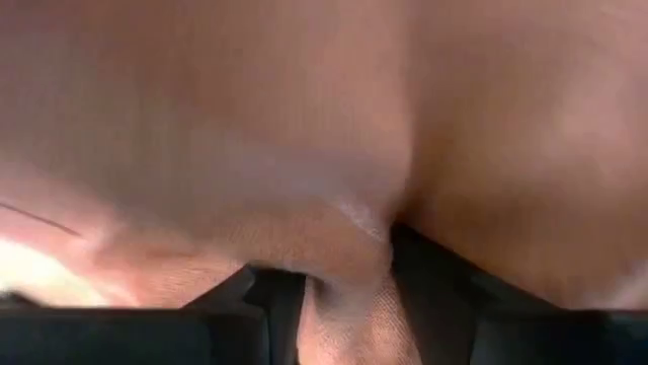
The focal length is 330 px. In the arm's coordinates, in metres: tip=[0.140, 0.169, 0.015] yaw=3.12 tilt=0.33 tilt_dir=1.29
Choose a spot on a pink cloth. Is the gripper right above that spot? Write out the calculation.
Pink cloth: at (343, 274)
Where the gripper would land: (354, 238)
Error right in the image ≈ -0.003 m
Error up in the image ≈ -0.003 m
Image right, in the arm's axes = (cos(yaw), sin(yaw)) = (cos(3.12), sin(3.12)) = (-1.000, 0.022)
Image up, in the arm's axes = (-sin(yaw), cos(yaw)) = (-0.022, -1.000)
Move = error right × image right + error up × image up = -0.003 × (-1.000, 0.022) + (-0.003) × (-0.022, -1.000) = (0.003, 0.003) m
Goal = tip + move = (0.140, 0.169) + (0.003, 0.003) = (0.143, 0.172) m
Distance to move = √(0.003² + 0.003²) = 0.004 m
Lined up (within 0.02 m)? 0.004 < 0.02, so yes
